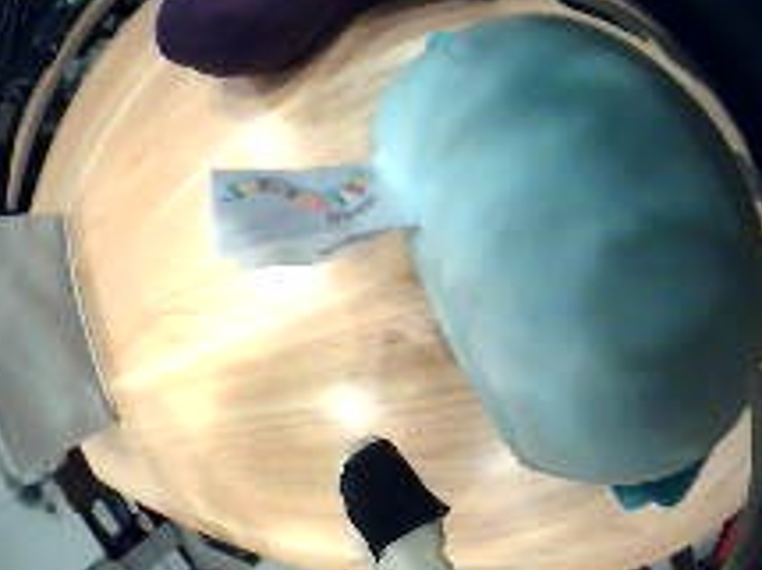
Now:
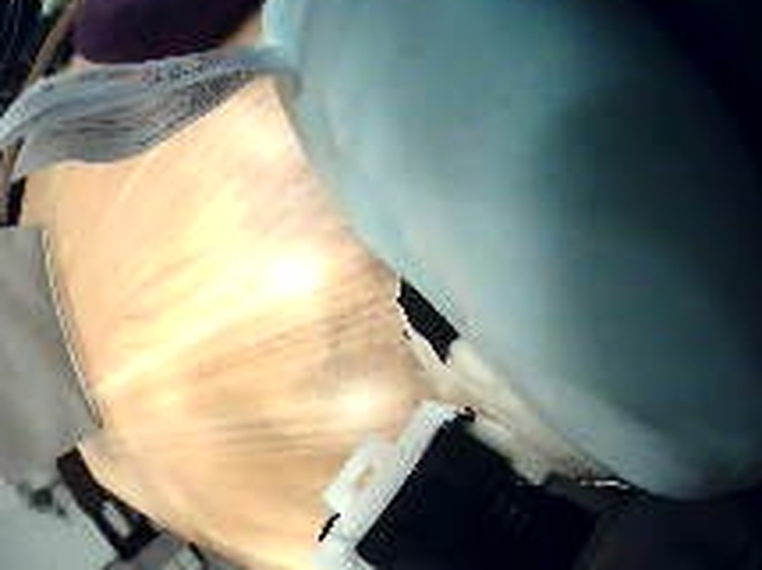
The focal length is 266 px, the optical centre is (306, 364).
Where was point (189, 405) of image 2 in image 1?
[217, 403]
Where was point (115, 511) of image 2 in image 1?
[104, 509]
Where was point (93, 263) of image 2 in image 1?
[125, 262]
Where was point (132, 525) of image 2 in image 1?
[122, 524]
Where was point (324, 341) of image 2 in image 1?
[360, 346]
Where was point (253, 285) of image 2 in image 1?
[300, 296]
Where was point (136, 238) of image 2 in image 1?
[179, 244]
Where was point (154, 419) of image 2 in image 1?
[178, 413]
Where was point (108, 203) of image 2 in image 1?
[146, 207]
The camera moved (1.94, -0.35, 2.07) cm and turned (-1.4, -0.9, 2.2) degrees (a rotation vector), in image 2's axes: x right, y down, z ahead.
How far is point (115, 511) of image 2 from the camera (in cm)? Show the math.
In image 1: (104, 509)
Lens distortion: too large to triangulate
Estimated depth ≈ 187.3 cm
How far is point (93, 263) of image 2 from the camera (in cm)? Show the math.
In image 1: (125, 262)
Lens distortion: too large to triangulate
Estimated depth ≈ 18.0 cm
